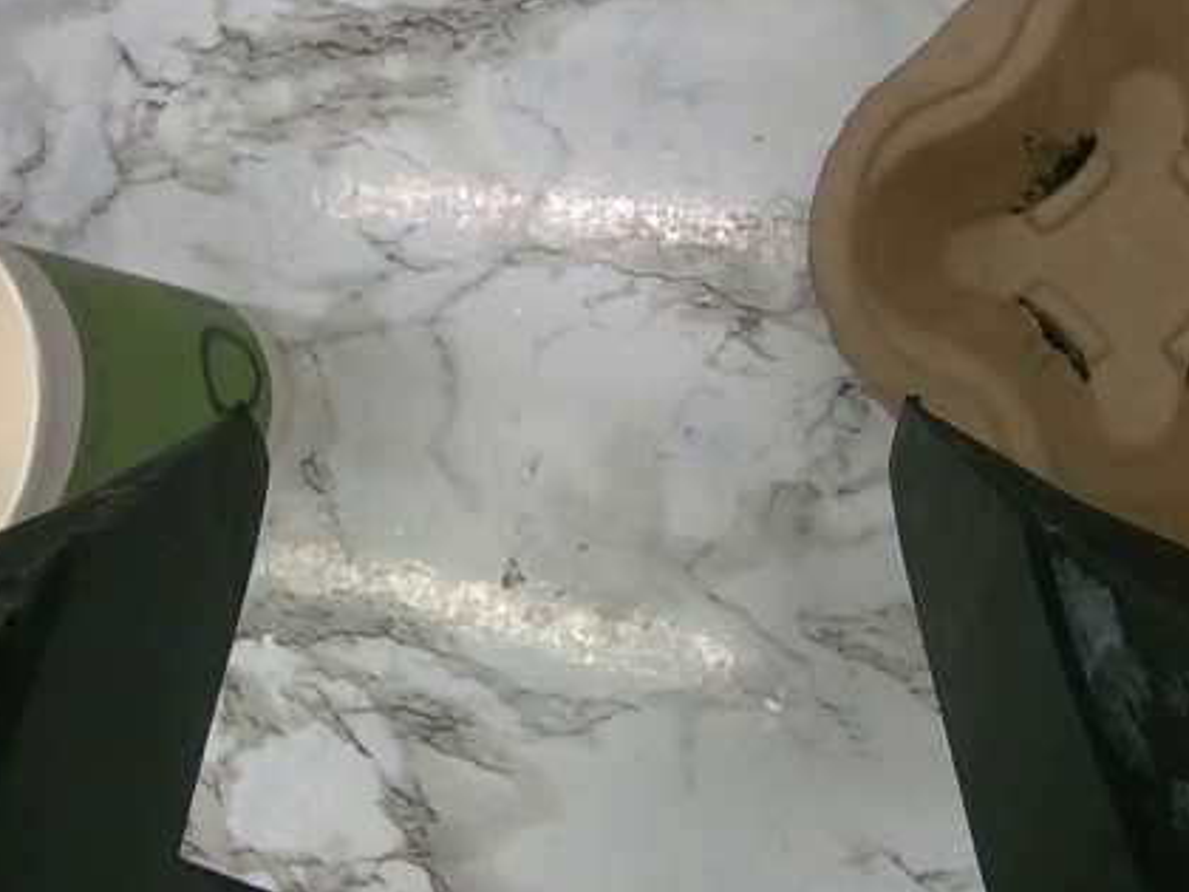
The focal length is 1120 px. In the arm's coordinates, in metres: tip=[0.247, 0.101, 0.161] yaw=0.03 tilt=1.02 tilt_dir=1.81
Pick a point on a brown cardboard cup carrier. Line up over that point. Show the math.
Brown cardboard cup carrier: pixel (1173, 216)
Where the gripper would land: (781, 429)
Error right in the picture: about 0.089 m
Error up in the picture: about 0.041 m
Picture right, in the arm's axes = (cos(yaw), sin(yaw)) = (cos(0.03), sin(0.03)) = (1.000, 0.030)
Picture up, in the arm's axes = (-sin(yaw), cos(yaw)) = (-0.030, 1.000)
Move = error right * picture right + error up * picture up = 0.089 * (1.000, 0.030) + 0.041 * (-0.030, 1.000) = (0.088, 0.044) m
Goal = tip + move = (0.247, 0.101) + (0.088, 0.044) = (0.335, 0.145) m
Length of the move = sqrt(0.088^2 + 0.044^2) = 0.098 m
Lined up to begin with (within 0.02 m)? 0.098 >= 0.02, so no
